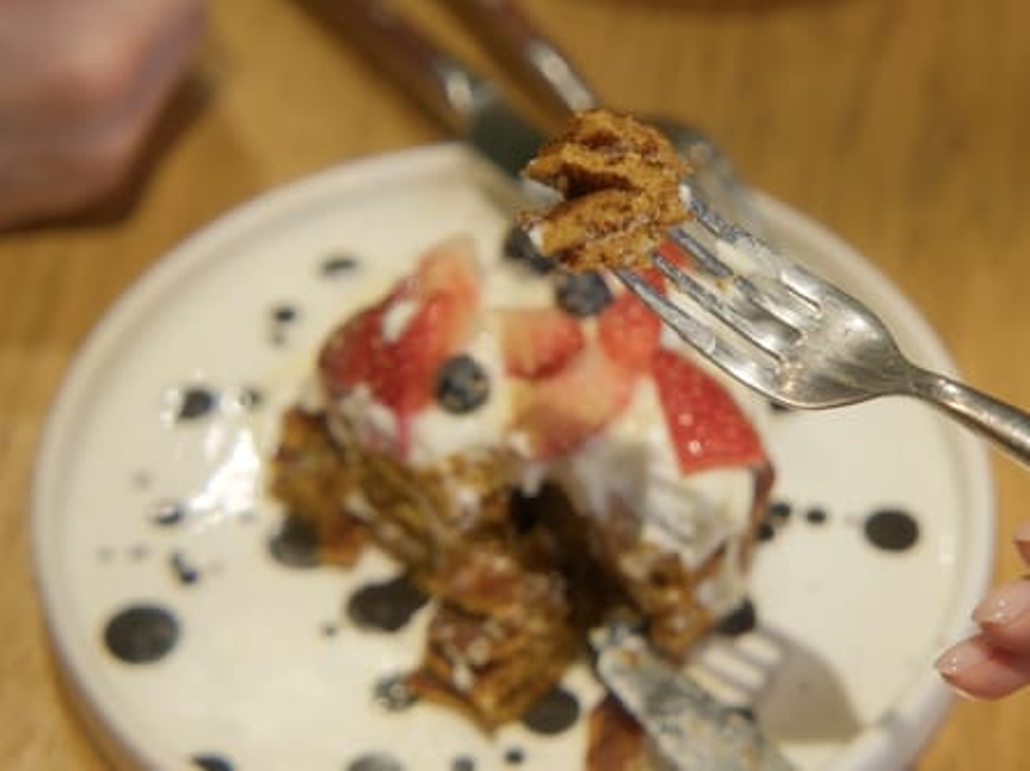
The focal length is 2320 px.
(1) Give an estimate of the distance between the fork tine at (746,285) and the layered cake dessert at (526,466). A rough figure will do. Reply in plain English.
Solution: Between the fork tine at (746,285) and the layered cake dessert at (526,466), the distance is 7 cm.
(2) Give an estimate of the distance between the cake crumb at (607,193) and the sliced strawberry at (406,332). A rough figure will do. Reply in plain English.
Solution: Between the cake crumb at (607,193) and the sliced strawberry at (406,332), the distance is 8 cm.
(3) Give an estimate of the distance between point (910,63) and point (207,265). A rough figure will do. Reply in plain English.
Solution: Between point (910,63) and point (207,265), the distance is 20 cm.
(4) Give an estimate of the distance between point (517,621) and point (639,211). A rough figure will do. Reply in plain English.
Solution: Between point (517,621) and point (639,211), the distance is 10 cm.
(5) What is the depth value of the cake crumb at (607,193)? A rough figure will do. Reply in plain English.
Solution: From the viewpoint of this photo, the cake crumb at (607,193) is 40 cm away.
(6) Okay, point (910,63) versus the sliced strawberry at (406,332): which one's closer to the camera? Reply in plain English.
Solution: Of point (910,63) and the sliced strawberry at (406,332), the one in front from the camera's view is the sliced strawberry at (406,332).
